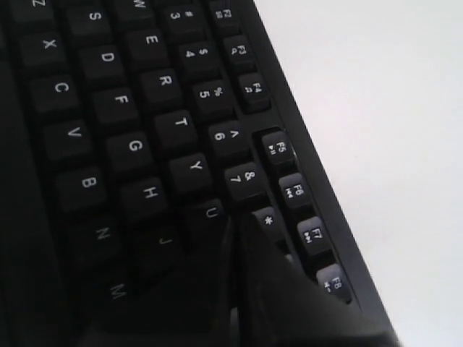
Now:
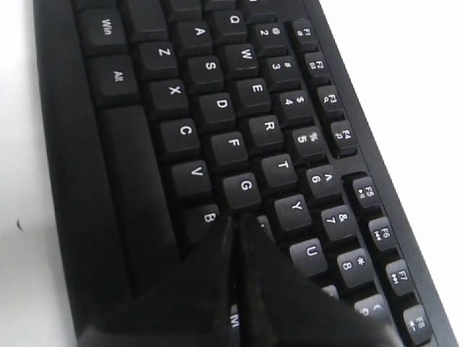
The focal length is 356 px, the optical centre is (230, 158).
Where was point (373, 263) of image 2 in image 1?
[285, 221]
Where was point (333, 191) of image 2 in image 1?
[240, 149]
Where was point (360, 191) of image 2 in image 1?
[271, 147]
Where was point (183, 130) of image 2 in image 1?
[60, 88]
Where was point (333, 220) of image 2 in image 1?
[238, 179]
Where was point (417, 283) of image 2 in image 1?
[335, 240]
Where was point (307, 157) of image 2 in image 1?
[209, 113]
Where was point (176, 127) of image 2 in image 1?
[51, 85]
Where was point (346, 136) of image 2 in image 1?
[257, 89]
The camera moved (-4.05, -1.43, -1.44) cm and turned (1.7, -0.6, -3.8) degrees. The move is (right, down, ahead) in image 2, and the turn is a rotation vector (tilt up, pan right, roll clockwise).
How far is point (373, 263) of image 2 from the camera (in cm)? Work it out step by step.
In image 1: (285, 221)
Lens distortion: small
Corrected for the turn = (285, 221) rotated by (-1.7, 0.6, 3.8) degrees = (284, 236)
Shift in x = 284 - 373 = -89 px
Pixels from centre = 284 - 230 = 54 px
Depth = (focal length * move right - pixels from centre * move ahead) / shift = (356 * (-4.05) - 54 * (-1.44)) / (-89) = (-1441.8 - (-77.76)) / (-89) = -1364.04 / (-89) = 15.3 cm
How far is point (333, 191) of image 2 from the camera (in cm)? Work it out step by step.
In image 1: (240, 149)
Lens distortion: small
Corrected for the turn = (240, 149) rotated by (-1.7, 0.6, 3.8) degrees = (244, 160)
Shift in x = 244 - 333 = -89 px
Pixels from centre = 244 - 230 = 14 px
Depth = (focal length * move right - pixels from centre * move ahead) / shift = (356 * (-4.05) - 14 * (-1.44)) / (-89) = (-1441.8 - (-20.16)) / (-89) = -1421.64 / (-89) = 16.0 cm
